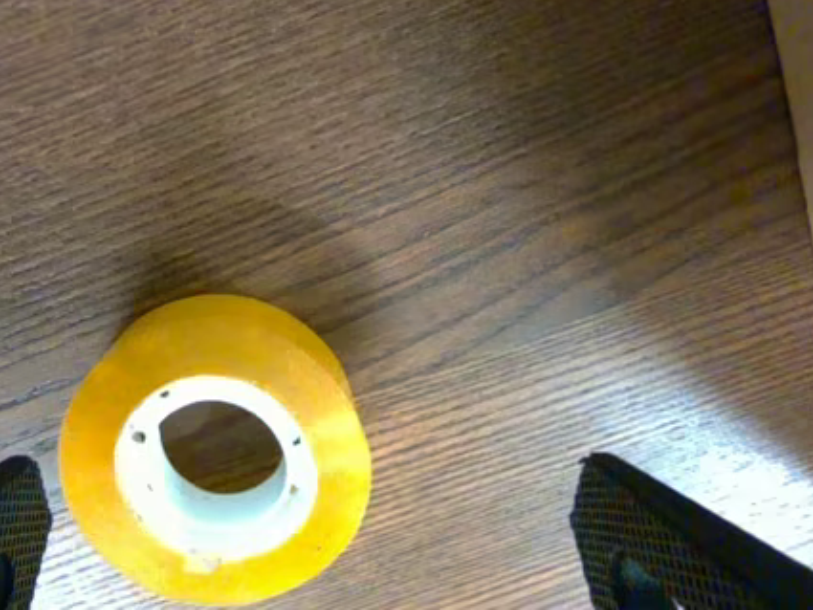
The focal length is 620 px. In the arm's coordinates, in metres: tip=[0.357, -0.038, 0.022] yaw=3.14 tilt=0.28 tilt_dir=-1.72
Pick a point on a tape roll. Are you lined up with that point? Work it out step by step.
Tape roll: pixel (217, 549)
Where the gripper would land: (309, 449)
Offset right in the image ≈ -0.017 m
Offset up in the image ≈ -0.020 m
Image right, in the arm's axes = (cos(yaw), sin(yaw)) = (cos(3.14), sin(3.14)) = (-1.000, 0.002)
Image up, in the arm's axes = (-sin(yaw), cos(yaw)) = (-0.002, -1.000)
Move = offset right × image right + offset up × image up = -0.017 × (-1.000, 0.002) + (-0.020) × (-0.002, -1.000) = (0.017, 0.020) m
New position = tip + move = (0.357, -0.038) + (0.017, 0.020) = (0.374, -0.018) m
Length of the move = √(0.017² + 0.020²) = 0.026 m
Lined up (within 0.02 m)? 0.026 ≥ 0.02, so no
